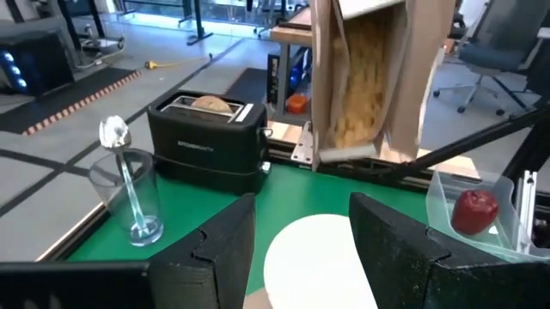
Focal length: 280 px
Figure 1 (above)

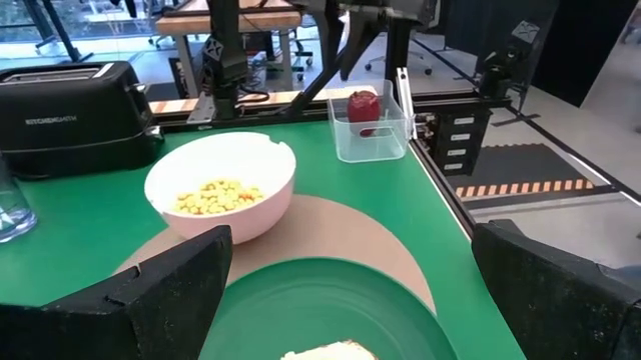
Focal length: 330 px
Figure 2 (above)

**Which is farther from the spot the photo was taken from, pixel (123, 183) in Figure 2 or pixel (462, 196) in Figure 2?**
pixel (462, 196) in Figure 2

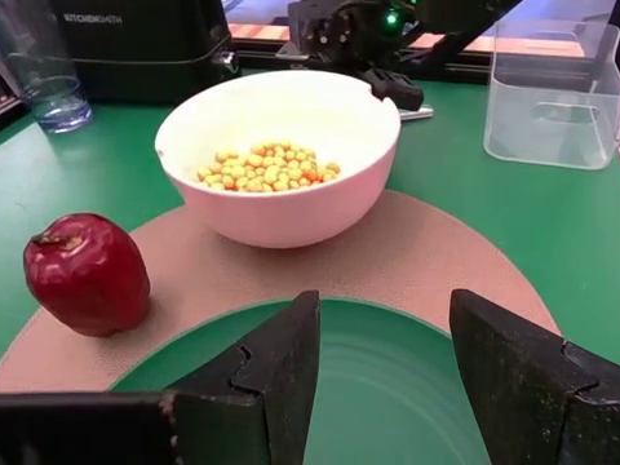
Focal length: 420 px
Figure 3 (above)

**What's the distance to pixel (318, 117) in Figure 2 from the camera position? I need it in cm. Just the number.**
72

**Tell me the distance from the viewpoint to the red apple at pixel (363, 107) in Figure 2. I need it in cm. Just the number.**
60

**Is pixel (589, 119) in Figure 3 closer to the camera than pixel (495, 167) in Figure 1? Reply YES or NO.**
YES

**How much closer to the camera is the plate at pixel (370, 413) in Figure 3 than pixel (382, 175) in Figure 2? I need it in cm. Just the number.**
32

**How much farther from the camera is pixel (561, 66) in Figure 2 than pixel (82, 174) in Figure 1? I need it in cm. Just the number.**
112

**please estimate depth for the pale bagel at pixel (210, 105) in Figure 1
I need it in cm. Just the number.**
55

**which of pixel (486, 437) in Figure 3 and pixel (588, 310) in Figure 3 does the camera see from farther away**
pixel (588, 310) in Figure 3

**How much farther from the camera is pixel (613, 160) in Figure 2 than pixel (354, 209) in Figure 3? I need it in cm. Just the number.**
180

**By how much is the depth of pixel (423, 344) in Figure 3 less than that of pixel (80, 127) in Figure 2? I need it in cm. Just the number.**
28

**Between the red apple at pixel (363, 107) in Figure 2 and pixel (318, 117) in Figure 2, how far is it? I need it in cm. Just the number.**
15

